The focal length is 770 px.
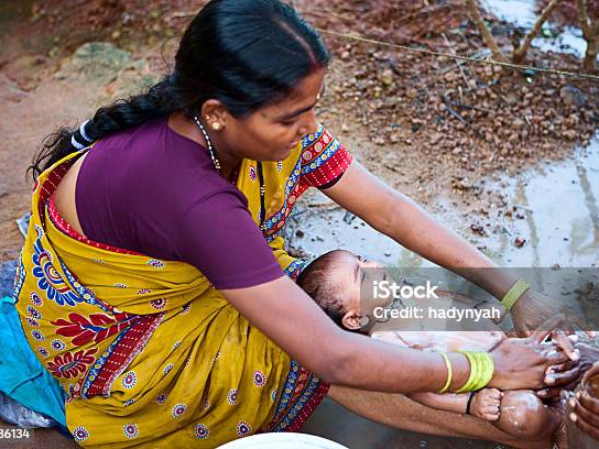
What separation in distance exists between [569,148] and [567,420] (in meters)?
1.95

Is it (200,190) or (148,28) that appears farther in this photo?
(148,28)

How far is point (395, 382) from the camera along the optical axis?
1854 mm

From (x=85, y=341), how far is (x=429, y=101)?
2215 mm

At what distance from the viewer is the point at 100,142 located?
6.42 ft

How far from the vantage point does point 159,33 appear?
441cm

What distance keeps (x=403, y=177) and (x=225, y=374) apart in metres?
1.60

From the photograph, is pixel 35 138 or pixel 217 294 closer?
pixel 217 294

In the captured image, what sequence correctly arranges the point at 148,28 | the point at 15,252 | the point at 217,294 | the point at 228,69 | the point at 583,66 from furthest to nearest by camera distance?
the point at 148,28 → the point at 583,66 → the point at 15,252 → the point at 217,294 → the point at 228,69

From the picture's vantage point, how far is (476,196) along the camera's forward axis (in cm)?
330

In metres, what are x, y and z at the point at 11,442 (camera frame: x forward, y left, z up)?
(2.39, 0.90, -0.68)

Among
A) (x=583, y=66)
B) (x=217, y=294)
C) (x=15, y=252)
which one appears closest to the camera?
(x=217, y=294)

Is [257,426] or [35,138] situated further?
[35,138]

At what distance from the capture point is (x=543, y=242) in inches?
122

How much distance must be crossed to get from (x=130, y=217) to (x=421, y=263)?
1548mm

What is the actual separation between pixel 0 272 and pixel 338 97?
1.81 metres

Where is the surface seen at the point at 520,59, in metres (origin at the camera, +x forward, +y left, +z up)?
(3.75, -1.08, 0.81)

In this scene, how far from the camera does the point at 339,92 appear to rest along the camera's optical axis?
3.85m

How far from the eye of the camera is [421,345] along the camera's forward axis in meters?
2.31

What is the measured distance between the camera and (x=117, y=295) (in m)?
2.00

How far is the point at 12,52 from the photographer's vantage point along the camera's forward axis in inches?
179

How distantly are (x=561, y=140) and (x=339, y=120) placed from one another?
3.39 feet

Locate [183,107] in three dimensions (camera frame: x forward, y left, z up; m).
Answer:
(1.85, 0.28, 0.28)
